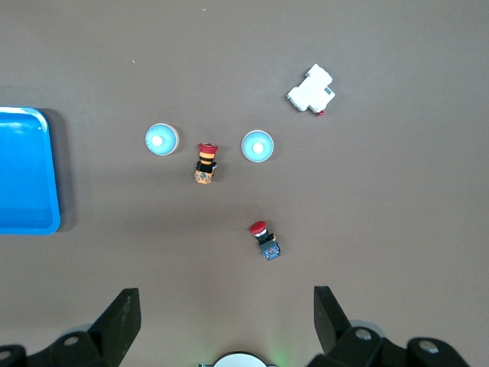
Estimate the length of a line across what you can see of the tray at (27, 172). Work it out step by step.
True span ~ 26.3 cm
Edges: (30, 108), (30, 234)
Span in the image = 234 - 108 = 126 px
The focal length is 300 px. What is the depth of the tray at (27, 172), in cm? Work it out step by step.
Depth = focal length * true span / span in the image = 300 * 26.3 / 126 = 62.6 cm
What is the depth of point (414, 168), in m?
0.598
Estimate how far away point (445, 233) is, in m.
0.625
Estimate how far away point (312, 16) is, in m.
0.545
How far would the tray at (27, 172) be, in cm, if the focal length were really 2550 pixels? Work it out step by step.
Depth = focal length * true span / span in the image = 2550 * 26.3 / 126 = 532.3 cm
